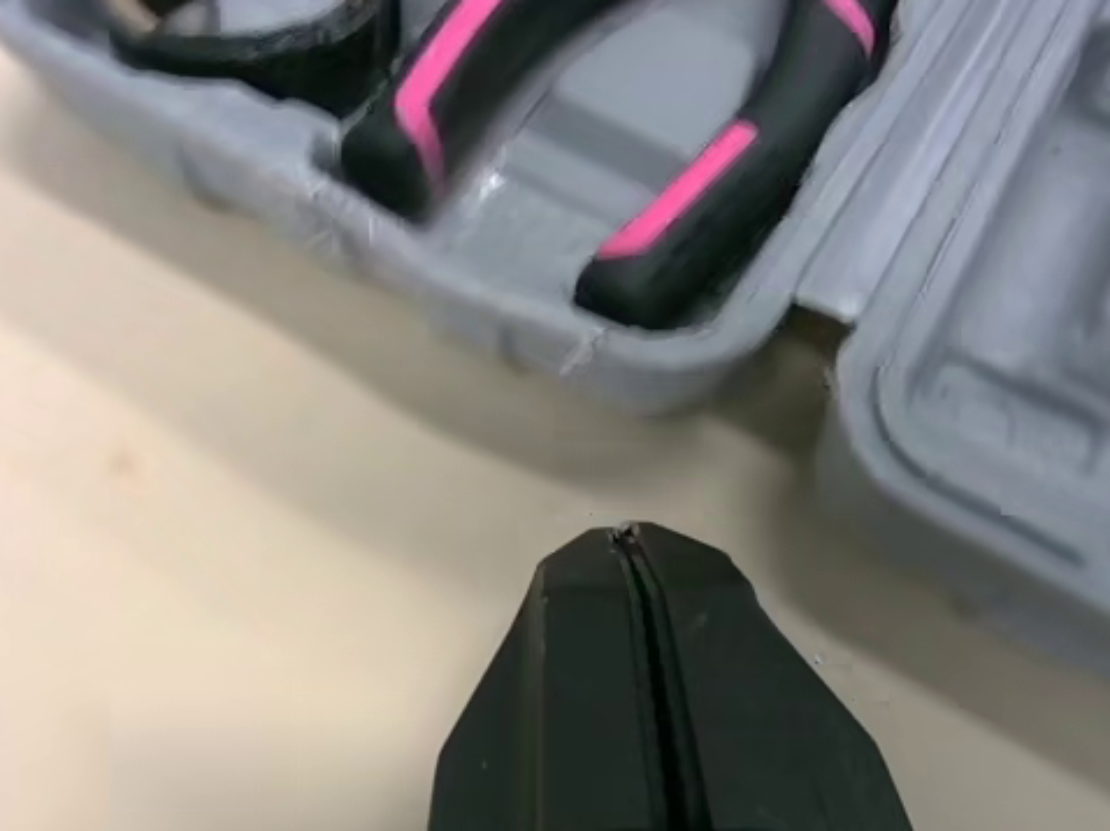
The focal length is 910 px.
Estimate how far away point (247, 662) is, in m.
0.102
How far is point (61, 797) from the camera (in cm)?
9.6
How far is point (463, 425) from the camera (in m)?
0.116
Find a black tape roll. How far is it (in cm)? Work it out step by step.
Position in the image: (326, 61)
Edge pixels: (105, 18), (398, 18)
Span in pixels = 398 - 105 = 293 px
Real span ≈ 4.0 cm
Depth = focal length · real span / span in pixels = 910 · 4.0 / 293 = 12.4 cm
